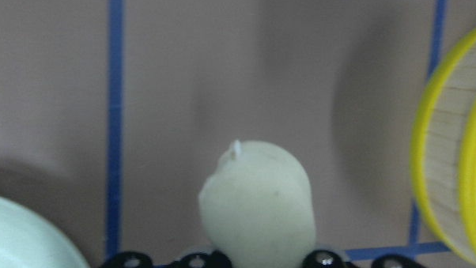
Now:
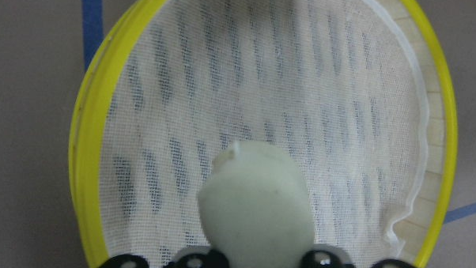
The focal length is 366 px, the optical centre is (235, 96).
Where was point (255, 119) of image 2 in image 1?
out of view
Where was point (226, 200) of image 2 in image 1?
moved
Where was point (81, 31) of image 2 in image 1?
[428, 57]
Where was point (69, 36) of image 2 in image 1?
[422, 61]
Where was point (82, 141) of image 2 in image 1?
[466, 131]
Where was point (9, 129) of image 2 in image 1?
[384, 116]
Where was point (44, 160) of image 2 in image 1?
[399, 138]
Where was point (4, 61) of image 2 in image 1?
[387, 75]
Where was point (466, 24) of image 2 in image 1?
out of view
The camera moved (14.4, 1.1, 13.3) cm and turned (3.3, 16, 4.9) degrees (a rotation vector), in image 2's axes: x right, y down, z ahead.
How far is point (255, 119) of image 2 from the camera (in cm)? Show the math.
Match in image 1: out of view, so can't triangulate
Depth ~ 21.9 cm
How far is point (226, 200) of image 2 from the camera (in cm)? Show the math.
Match in image 1: it moved, so can't triangulate
Depth ~ 12.6 cm
